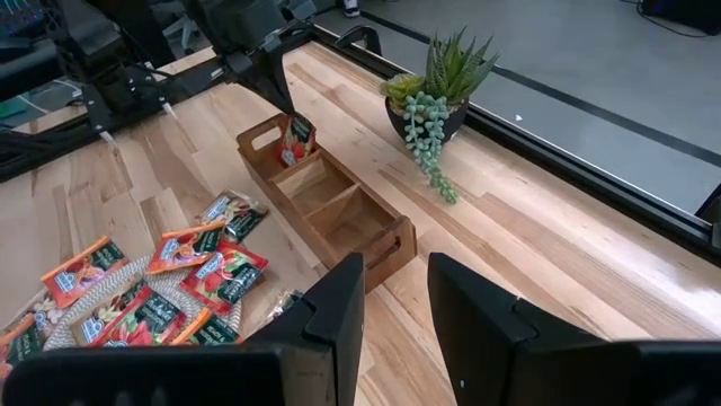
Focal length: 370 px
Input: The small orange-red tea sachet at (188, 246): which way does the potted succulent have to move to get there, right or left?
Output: left
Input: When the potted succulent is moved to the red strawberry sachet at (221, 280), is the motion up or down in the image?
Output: down
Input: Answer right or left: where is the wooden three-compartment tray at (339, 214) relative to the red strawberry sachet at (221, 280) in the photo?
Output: right
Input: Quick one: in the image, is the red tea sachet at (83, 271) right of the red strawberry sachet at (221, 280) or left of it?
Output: left
